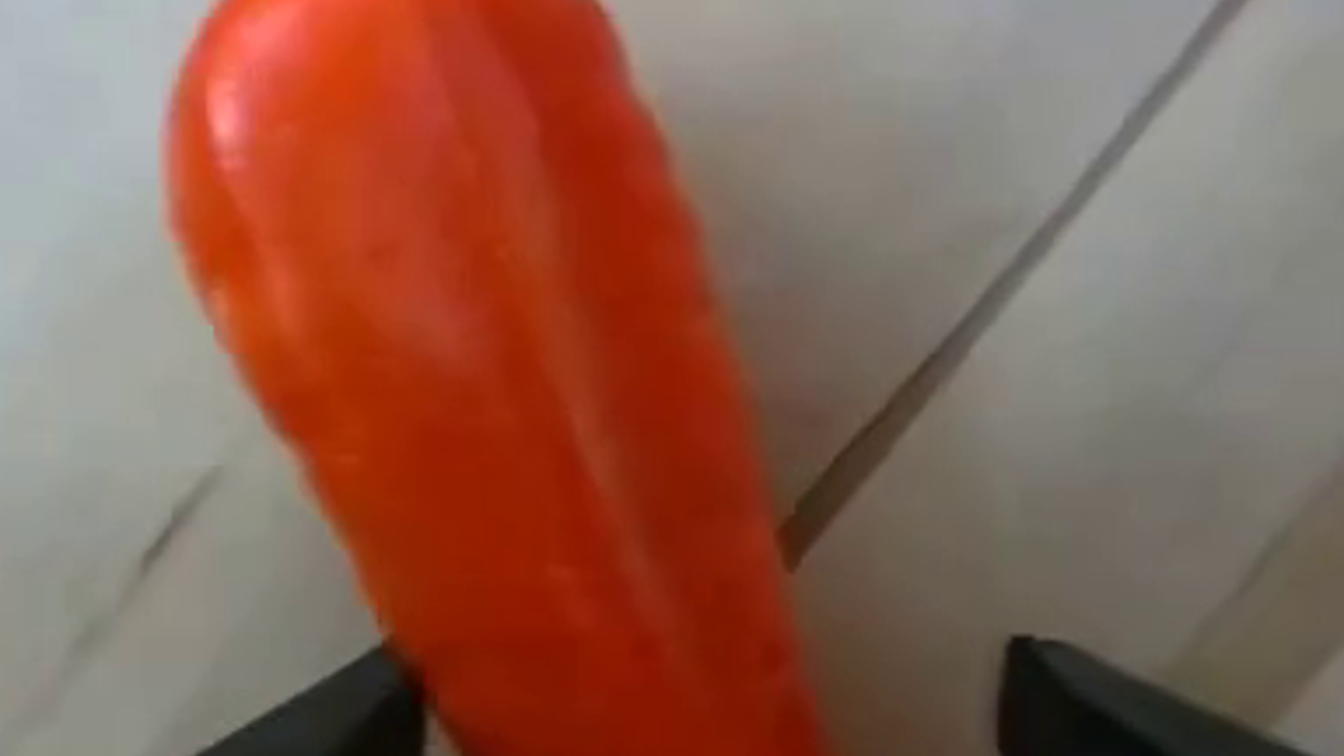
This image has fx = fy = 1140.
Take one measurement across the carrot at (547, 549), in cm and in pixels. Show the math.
Physical span ≈ 3.1 cm
Endpoints: (384, 622), (755, 457)
Span in pixels = √((755 − 384)² + (622 − 457)²) = 406 px
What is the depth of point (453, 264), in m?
0.075
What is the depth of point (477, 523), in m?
0.080
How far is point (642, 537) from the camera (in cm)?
8.2
